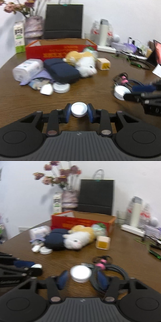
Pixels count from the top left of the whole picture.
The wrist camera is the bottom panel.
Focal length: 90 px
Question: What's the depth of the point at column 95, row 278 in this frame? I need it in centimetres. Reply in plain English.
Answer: The point at column 95, row 278 is at a depth of 17.3cm.

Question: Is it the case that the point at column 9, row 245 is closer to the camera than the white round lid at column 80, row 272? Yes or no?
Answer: No

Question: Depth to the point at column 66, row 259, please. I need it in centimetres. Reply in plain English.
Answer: The point at column 66, row 259 appears at a camera distance of 25.3cm.

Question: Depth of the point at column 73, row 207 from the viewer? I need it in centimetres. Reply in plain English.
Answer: From the lens, the point at column 73, row 207 is about 67.8cm away.

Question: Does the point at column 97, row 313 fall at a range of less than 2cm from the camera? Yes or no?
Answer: No

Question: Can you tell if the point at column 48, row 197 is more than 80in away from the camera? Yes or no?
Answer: No

